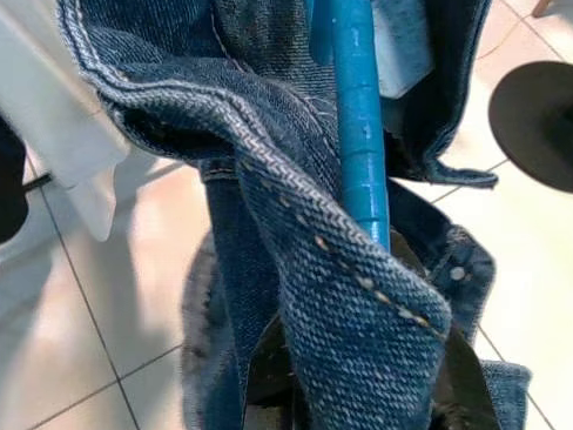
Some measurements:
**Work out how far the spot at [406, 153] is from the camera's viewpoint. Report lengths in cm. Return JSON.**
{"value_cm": 15.2}

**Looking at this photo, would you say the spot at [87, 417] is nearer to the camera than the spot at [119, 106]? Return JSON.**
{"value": false}

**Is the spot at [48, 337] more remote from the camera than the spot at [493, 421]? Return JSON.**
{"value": true}

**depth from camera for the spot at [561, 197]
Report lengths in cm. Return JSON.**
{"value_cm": 87.9}

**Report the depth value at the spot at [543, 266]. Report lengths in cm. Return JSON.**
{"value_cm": 83.3}

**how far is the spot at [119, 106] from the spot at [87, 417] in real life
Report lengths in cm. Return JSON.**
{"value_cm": 79.3}

